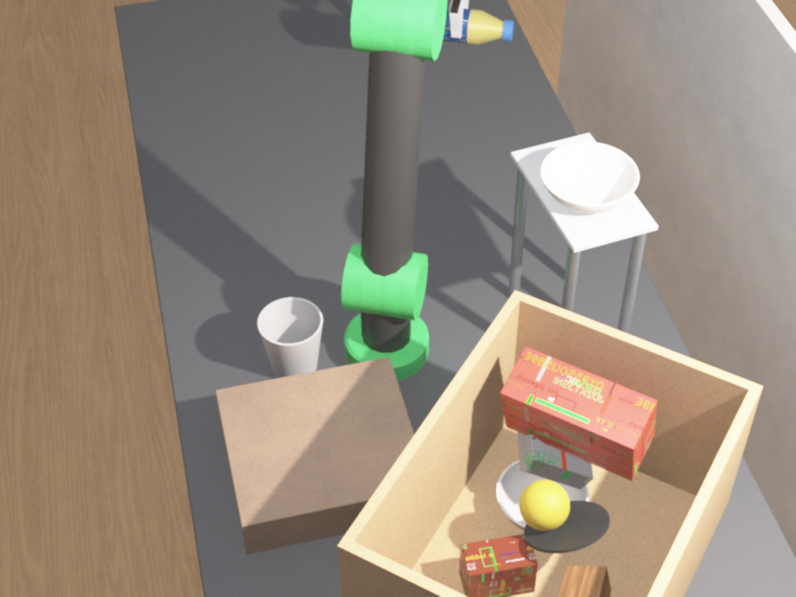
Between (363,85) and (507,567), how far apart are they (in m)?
0.976

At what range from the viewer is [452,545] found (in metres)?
1.545

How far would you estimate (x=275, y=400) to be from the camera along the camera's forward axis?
162.5 centimetres

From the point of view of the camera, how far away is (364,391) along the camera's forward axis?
5.360ft

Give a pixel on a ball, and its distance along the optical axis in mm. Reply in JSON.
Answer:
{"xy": [544, 505], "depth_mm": 1440}

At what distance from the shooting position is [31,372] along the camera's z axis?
2.743m

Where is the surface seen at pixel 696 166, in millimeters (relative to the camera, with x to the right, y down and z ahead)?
(472, -208, 2072)

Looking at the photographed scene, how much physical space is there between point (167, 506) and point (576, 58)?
1175 mm

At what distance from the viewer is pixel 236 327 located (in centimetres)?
179.1

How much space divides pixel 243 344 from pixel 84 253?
4.367 ft

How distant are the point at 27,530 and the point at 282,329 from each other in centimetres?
100.4

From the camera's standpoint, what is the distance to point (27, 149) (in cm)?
324.3

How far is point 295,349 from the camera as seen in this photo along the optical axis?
5.441 ft

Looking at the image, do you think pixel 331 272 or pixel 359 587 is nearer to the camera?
pixel 359 587

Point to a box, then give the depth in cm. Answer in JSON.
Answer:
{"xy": [497, 567], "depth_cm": 145.4}

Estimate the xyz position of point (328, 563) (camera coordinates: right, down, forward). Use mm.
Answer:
(-81, 311, 1532)

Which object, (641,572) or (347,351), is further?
(347,351)

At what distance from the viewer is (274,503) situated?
1519 mm

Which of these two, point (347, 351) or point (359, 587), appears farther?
point (347, 351)
